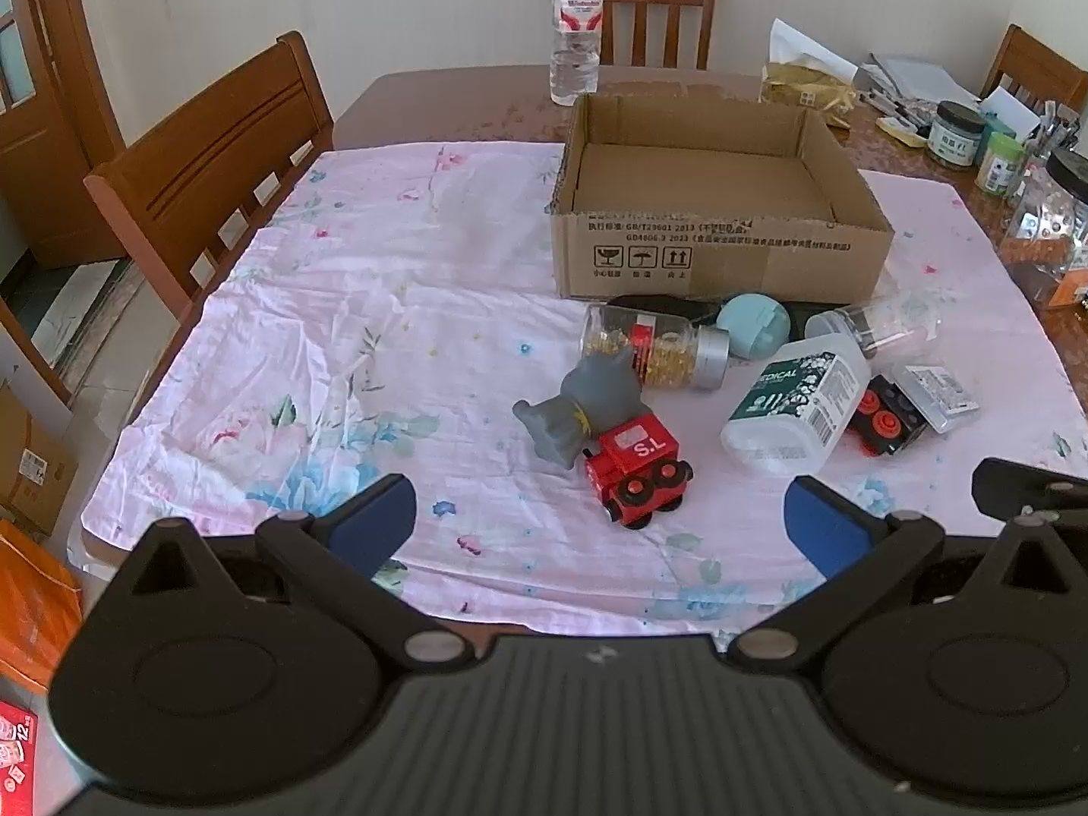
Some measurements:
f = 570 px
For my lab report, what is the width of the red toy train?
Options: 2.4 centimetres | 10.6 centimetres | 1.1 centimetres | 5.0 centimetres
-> 5.0 centimetres
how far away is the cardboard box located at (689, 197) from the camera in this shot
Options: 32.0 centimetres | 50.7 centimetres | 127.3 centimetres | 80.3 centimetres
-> 50.7 centimetres
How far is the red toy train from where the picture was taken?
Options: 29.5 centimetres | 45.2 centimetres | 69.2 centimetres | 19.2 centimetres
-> 29.5 centimetres
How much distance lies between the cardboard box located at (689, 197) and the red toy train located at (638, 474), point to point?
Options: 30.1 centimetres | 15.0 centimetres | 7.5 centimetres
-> 30.1 centimetres
